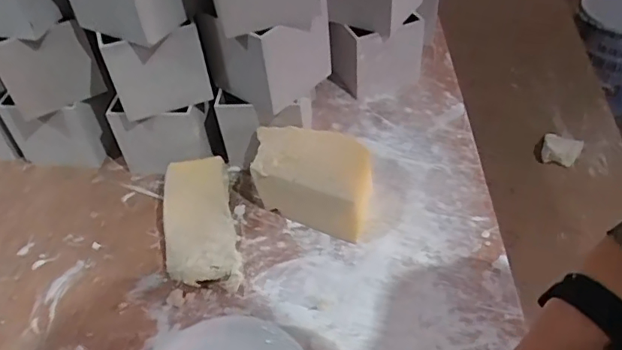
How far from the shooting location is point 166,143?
2.327ft

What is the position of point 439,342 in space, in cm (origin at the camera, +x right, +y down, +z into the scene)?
(13.2, 17.2, 54.2)

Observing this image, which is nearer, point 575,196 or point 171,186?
point 171,186

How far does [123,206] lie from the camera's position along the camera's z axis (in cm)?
70.9

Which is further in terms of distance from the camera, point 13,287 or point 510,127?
point 510,127

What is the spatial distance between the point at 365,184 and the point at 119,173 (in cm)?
37.2

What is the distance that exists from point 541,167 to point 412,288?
0.569 m

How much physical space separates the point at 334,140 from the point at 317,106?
7.61 inches

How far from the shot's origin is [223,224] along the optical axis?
24.59 inches

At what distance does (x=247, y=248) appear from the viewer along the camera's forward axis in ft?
2.119

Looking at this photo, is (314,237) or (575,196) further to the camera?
(575,196)

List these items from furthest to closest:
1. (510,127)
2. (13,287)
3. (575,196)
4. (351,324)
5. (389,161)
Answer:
(510,127) → (575,196) → (389,161) → (13,287) → (351,324)

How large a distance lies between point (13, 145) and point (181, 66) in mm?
319

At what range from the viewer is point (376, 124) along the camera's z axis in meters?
0.782

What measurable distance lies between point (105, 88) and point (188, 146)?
0.442 feet

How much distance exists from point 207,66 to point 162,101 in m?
0.072

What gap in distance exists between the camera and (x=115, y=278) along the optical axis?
0.628 meters

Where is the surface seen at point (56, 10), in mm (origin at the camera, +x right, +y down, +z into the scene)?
(-306, -198, 633)

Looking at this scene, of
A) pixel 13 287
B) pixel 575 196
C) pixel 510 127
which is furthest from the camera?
pixel 510 127

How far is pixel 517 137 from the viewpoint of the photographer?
1358 mm

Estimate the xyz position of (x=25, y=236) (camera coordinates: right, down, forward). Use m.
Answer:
(-0.370, 0.080, 0.683)

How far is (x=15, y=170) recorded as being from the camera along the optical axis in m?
0.778

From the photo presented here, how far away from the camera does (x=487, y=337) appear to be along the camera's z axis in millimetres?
539
